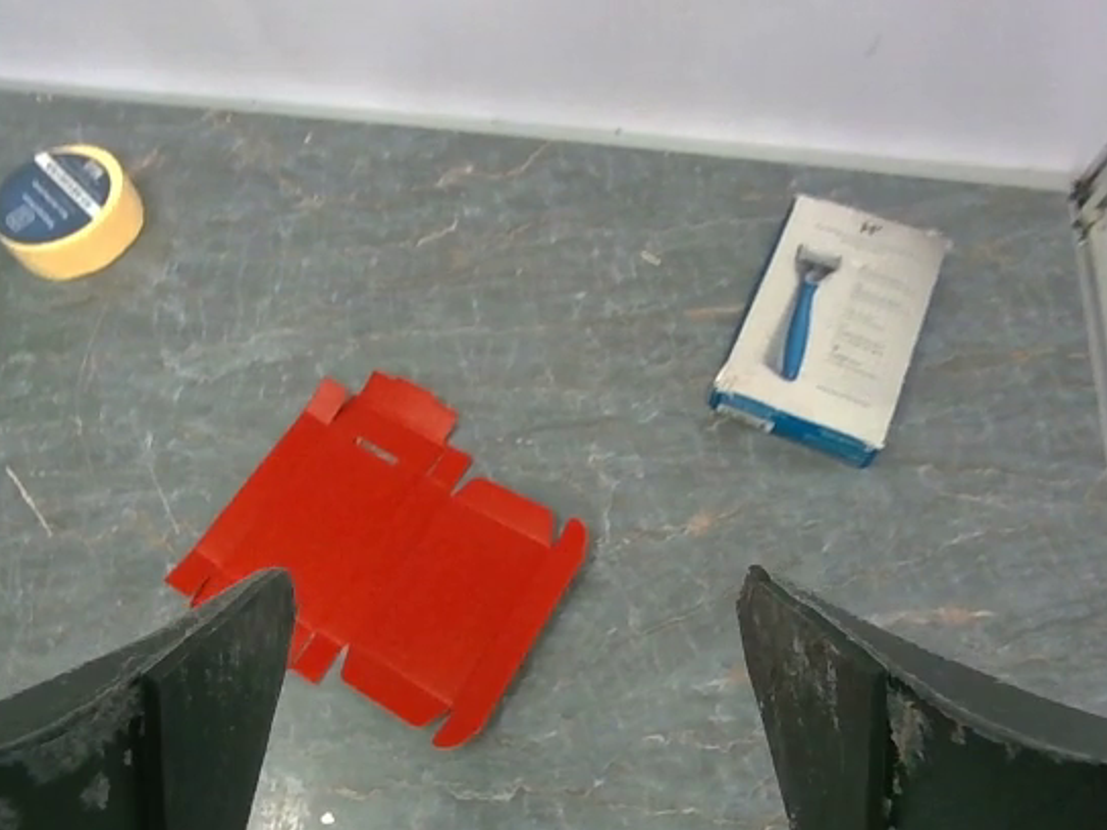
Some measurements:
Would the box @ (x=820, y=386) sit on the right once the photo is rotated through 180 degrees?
no
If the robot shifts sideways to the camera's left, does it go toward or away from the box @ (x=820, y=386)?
away from
